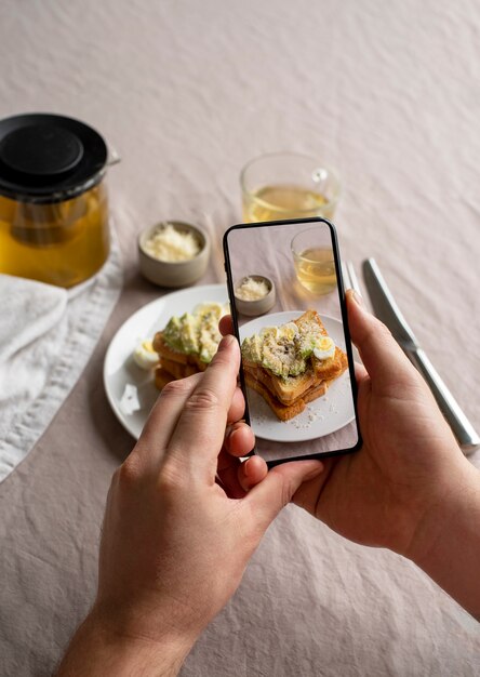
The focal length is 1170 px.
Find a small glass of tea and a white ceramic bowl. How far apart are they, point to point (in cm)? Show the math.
Small glass of tea: at (288, 188), depth ≈ 123.6 cm
White ceramic bowl: at (174, 267), depth ≈ 115.6 cm
Offset across the image ≈ 14.5 cm
Depth offset = 123.6 − 115.6 = 8.0 cm
Total distance = √(offset across the image² + depth offset²) = √(14.5² + 8.0²) = 16.6 cm
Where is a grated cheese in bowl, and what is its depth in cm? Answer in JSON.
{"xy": [172, 244], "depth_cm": 117.5}
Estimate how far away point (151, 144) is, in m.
1.326
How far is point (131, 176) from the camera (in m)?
1.293
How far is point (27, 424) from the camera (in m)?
1.060
